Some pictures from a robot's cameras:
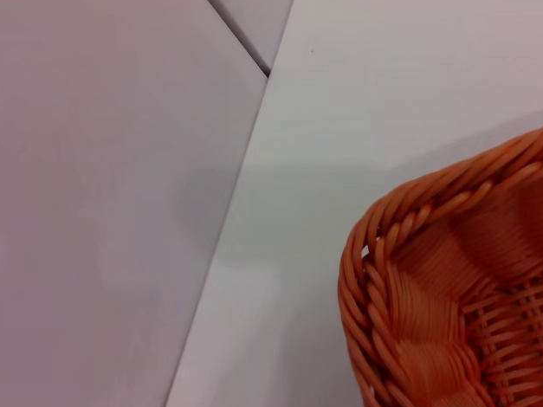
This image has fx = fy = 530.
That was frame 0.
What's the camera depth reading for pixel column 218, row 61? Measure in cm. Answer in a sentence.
The distance between the lens and pixel column 218, row 61 is 23.4 centimetres.

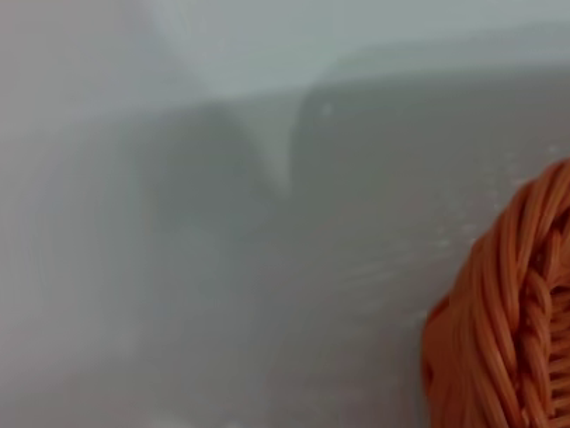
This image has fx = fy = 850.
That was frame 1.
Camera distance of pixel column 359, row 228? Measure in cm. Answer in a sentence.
Measured from the camera, pixel column 359, row 228 is 25.4 centimetres away.

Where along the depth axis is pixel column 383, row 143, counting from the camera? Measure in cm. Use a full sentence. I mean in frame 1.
The camera's distance to pixel column 383, row 143 comes out to 25.7 centimetres.

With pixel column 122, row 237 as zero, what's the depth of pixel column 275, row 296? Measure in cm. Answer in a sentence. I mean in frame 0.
Seen from the camera, pixel column 275, row 296 lies further off than pixel column 122, row 237 by about 5.9 centimetres.

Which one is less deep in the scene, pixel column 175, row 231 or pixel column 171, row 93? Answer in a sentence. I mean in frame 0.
Out of pixel column 175, row 231 and pixel column 171, row 93, closest to the camera is pixel column 171, row 93.

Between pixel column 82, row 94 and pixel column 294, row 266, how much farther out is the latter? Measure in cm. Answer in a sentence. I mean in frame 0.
The front-to-back separation from pixel column 82, row 94 back to pixel column 294, row 266 is 9.9 centimetres.

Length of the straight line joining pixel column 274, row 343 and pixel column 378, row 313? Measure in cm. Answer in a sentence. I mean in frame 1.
distance from pixel column 274, row 343 to pixel column 378, row 313 is roughly 3.2 centimetres

